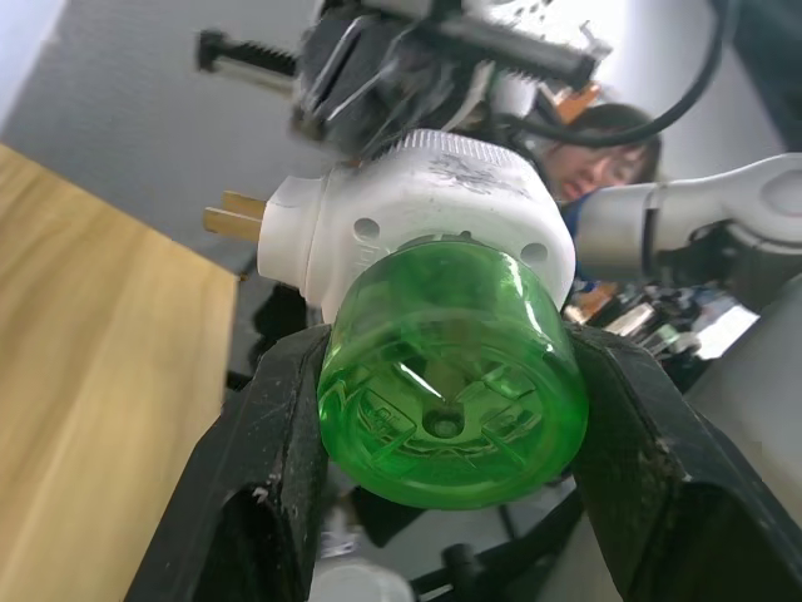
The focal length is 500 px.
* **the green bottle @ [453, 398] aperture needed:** 3.9 cm
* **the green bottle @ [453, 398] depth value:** 7.8 cm
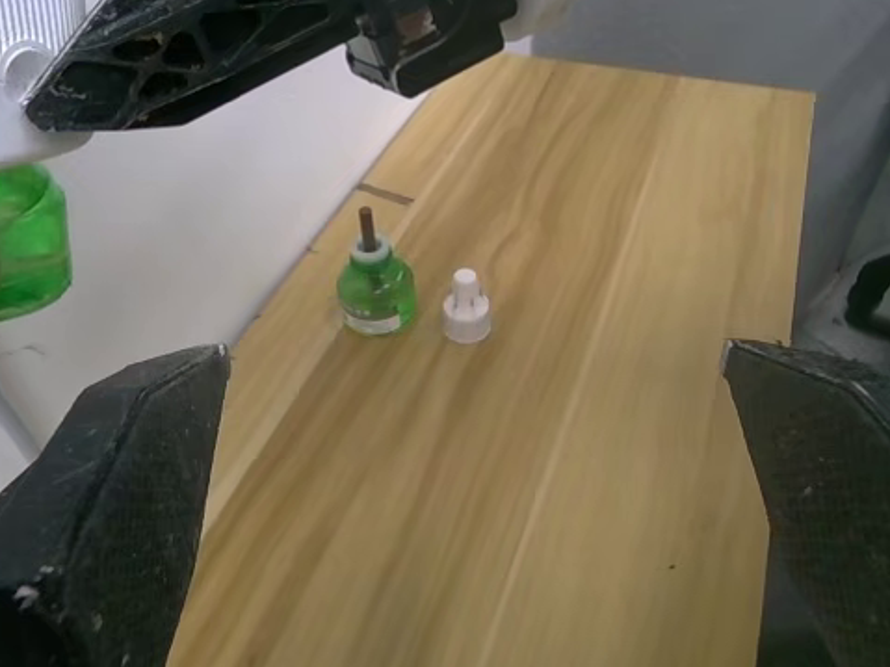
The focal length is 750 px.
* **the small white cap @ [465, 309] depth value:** 41.3 cm
